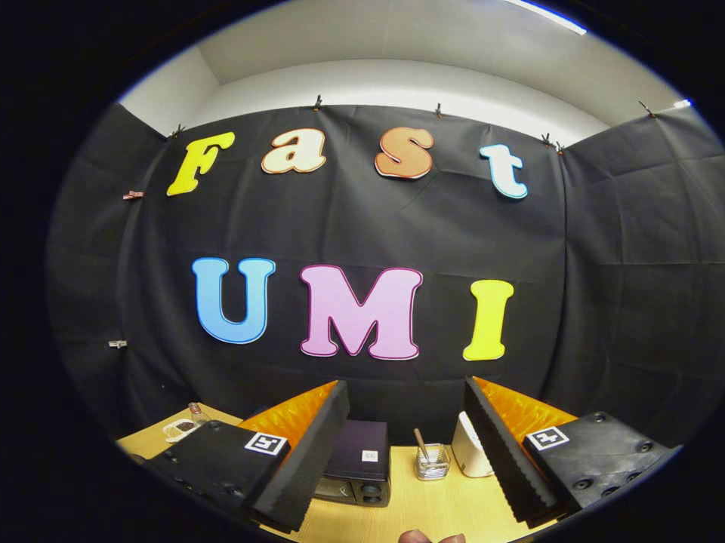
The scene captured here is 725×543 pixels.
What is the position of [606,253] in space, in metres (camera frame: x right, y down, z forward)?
(0.779, -0.082, 0.510)

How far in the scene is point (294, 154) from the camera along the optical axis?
0.732m

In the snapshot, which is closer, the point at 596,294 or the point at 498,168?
the point at 596,294

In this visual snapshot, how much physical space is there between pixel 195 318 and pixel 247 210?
0.461 m

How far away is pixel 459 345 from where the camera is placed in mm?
653

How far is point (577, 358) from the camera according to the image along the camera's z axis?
1.785 feet

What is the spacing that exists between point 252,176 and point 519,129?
41.61 inches

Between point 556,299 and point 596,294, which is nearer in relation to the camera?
point 596,294

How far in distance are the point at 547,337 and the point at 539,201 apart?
1.828 ft

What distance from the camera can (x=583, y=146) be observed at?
1.847 ft

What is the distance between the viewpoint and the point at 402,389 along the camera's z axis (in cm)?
65.0

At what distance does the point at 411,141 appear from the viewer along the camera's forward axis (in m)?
0.719

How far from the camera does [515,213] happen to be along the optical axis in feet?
2.235

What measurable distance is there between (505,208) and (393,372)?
69.0cm

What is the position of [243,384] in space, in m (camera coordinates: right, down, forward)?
(-0.426, 0.423, 0.691)

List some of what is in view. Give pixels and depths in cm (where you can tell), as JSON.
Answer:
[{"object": "pale wooden table", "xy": [439, 505]}, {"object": "little bottle", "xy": [198, 413]}, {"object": "white container", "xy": [469, 450], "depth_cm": 36.6}, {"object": "small glass jar", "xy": [433, 462]}, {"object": "dark toaster oven", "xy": [359, 470]}]

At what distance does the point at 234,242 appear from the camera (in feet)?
2.382
